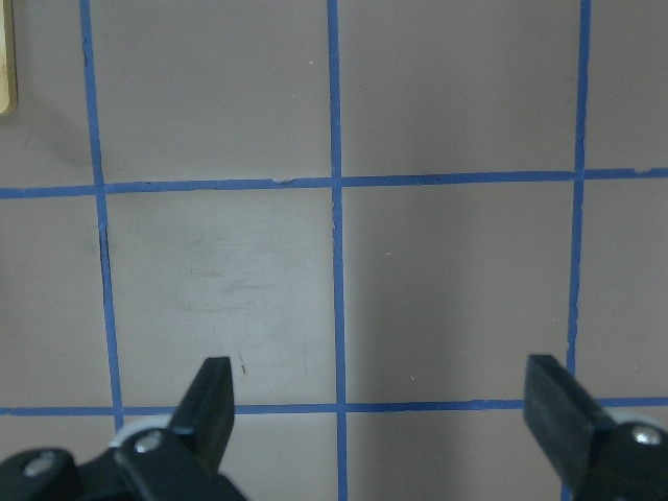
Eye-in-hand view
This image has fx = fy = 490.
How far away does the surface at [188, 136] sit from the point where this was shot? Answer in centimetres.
48.3 cm

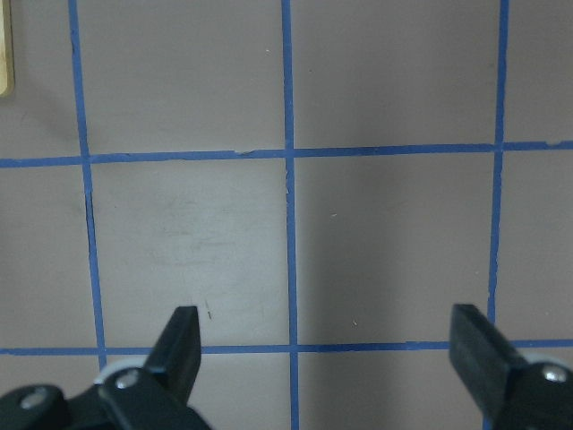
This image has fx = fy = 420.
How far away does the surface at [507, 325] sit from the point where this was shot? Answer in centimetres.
50.5 cm

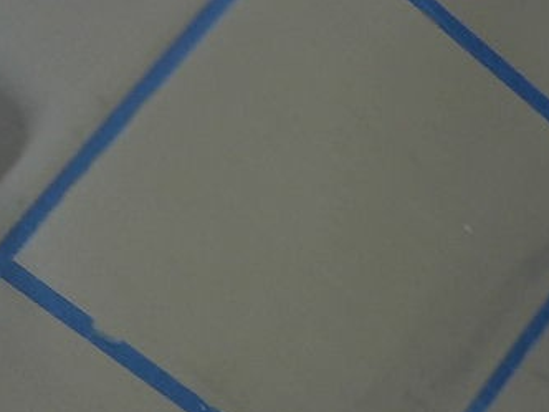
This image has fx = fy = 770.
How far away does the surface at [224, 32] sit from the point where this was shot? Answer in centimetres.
38.9 cm

